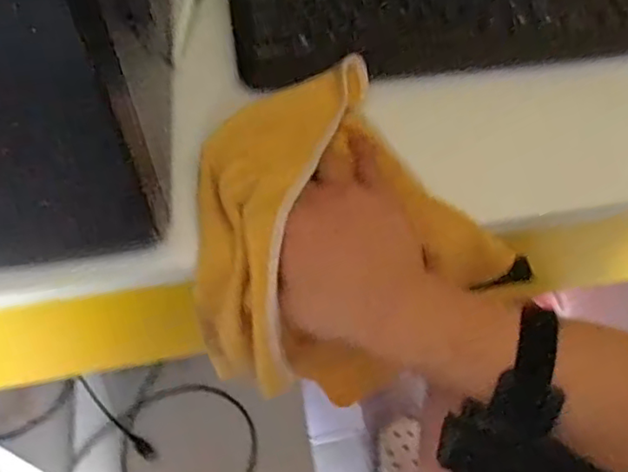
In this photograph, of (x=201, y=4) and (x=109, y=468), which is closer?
(x=201, y=4)

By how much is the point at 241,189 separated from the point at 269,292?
0.069 m

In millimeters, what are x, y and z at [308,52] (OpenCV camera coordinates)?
(-4, -140, 468)

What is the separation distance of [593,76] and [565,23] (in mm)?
51

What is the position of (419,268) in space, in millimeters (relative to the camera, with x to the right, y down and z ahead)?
(68, 21, 387)

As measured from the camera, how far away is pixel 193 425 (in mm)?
823

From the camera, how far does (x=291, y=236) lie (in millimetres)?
375

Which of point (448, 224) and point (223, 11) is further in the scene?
point (223, 11)

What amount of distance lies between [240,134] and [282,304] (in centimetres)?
12.3

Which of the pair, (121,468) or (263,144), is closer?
(263,144)

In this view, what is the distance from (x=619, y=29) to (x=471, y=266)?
26.7 cm

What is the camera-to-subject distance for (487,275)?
40.1 cm

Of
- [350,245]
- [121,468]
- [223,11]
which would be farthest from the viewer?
[121,468]

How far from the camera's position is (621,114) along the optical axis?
19.44 inches

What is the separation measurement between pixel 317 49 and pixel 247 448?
55.2cm

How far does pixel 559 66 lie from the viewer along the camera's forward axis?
1.658ft

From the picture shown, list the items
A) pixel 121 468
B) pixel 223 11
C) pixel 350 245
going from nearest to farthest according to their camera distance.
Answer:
pixel 350 245 → pixel 223 11 → pixel 121 468

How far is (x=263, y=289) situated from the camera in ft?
1.220

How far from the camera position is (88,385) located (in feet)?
2.789

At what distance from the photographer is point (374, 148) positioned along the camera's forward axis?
1.402ft

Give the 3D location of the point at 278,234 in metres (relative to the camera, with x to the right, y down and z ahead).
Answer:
(-0.021, -0.001, 0.375)

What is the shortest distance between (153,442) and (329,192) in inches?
22.56

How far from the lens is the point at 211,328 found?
1.379 feet
